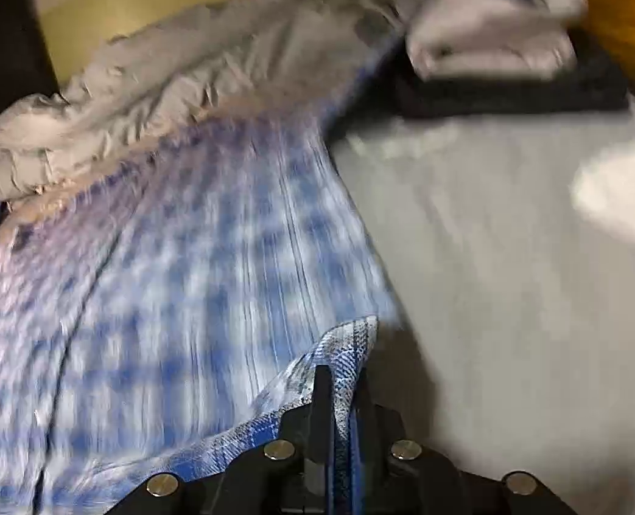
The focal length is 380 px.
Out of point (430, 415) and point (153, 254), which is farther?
point (153, 254)

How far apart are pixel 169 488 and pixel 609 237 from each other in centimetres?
27.9

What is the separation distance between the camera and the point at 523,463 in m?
0.138

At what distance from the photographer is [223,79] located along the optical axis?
73.5cm

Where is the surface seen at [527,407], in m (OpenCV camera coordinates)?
(0.106, 0.075, 0.156)

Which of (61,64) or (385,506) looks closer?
(385,506)

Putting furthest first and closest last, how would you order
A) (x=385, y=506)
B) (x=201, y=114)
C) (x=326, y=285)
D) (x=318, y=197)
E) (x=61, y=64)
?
(x=61, y=64) → (x=201, y=114) → (x=318, y=197) → (x=326, y=285) → (x=385, y=506)

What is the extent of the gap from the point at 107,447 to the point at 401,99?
0.443m

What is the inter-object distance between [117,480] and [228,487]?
0.600ft

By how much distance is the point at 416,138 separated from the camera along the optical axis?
393 millimetres

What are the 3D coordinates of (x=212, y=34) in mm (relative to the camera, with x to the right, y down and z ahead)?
(-242, -511, 722)

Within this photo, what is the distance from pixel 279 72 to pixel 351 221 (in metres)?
0.598

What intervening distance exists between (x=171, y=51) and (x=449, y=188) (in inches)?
29.23

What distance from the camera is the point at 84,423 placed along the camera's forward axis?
21.9 centimetres

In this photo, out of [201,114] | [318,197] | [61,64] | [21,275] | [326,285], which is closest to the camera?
[326,285]

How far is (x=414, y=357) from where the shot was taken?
19.7 centimetres

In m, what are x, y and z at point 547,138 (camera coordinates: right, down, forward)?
(0.229, -0.124, 0.314)

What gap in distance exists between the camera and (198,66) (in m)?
0.743

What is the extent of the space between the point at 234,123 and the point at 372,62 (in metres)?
0.340

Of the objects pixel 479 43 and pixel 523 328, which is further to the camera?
pixel 479 43

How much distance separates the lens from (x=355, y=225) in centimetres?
27.9

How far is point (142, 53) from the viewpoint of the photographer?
2.401 ft

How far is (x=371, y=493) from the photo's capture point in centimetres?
6.3
